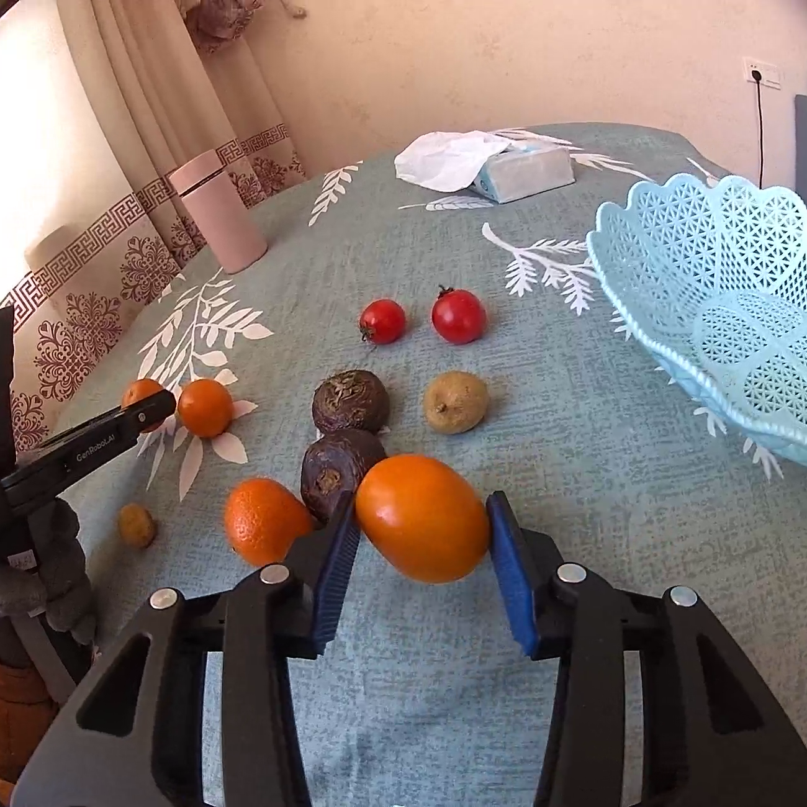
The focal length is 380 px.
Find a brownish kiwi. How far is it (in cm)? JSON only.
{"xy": [455, 403], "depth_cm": 15.7}
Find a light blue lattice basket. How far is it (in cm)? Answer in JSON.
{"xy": [640, 274], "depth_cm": 16.4}
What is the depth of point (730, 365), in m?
0.141
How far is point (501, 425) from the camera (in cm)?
16.6
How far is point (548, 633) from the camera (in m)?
0.061
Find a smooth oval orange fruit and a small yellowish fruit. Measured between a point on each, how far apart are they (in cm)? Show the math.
Smooth oval orange fruit: pixel (423, 518), depth ≈ 10.2 cm
Small yellowish fruit: pixel (137, 524), depth ≈ 16.6 cm
Offset across the image ≈ 16.5 cm
Depth offset = 16.6 − 10.2 = 6.4 cm
Distance = √(offset across the image² + depth offset²) = √(16.5² + 6.4²) = 17.7 cm
